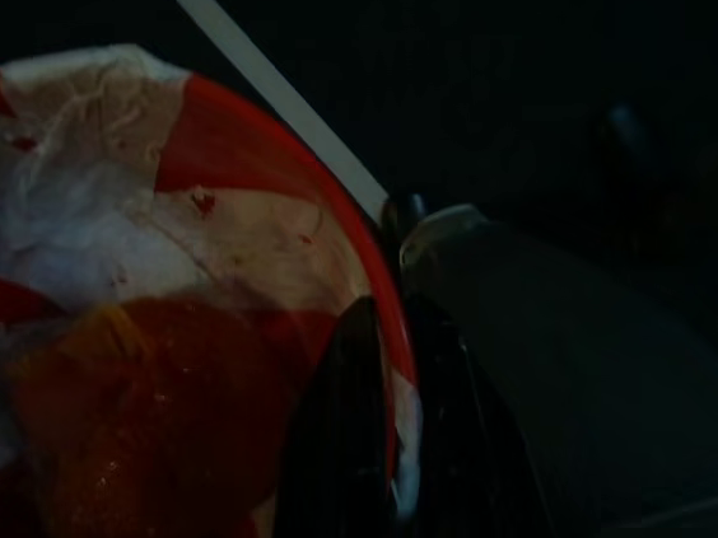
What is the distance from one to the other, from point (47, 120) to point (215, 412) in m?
0.092

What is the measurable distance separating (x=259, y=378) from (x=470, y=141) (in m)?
0.560

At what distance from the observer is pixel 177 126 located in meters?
0.102

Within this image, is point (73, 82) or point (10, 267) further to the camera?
point (10, 267)

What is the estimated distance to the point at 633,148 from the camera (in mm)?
619

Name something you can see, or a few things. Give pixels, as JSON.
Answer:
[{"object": "red bowl", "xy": [232, 149]}]

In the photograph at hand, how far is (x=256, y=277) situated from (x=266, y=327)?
0.014 m

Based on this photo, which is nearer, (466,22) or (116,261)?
(116,261)

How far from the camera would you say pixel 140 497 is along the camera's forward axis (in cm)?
14.0

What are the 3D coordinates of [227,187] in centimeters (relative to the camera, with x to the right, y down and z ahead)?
(-3.3, -2.0, 12.9)

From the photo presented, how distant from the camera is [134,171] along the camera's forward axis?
123 mm

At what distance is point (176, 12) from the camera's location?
64.6 centimetres

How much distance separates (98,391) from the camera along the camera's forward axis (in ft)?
0.464

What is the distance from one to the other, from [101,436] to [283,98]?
568mm

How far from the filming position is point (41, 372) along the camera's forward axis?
5.40 inches

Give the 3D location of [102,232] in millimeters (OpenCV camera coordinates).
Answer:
(-68, -10, 139)

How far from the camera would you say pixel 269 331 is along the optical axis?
14.8 cm

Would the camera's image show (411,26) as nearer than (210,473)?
No
